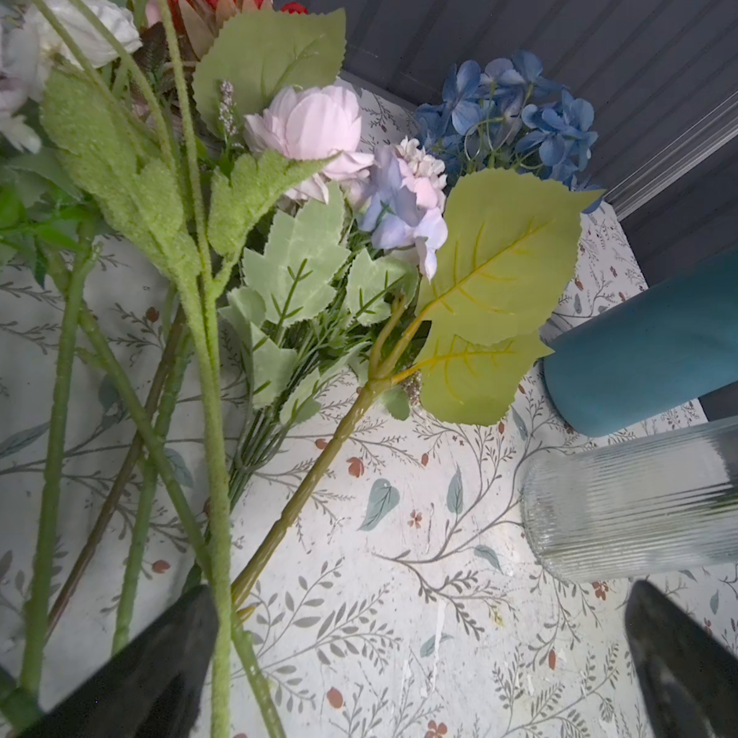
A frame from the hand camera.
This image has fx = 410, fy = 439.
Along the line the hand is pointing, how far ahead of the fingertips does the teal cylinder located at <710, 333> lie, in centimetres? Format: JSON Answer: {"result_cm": 20.3}
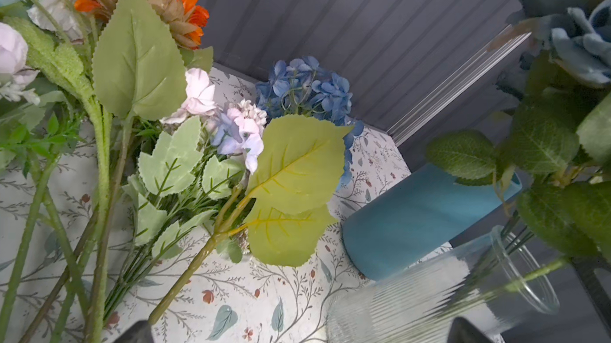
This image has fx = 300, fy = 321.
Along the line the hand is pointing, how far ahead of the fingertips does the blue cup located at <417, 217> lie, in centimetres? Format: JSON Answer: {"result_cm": 22.7}
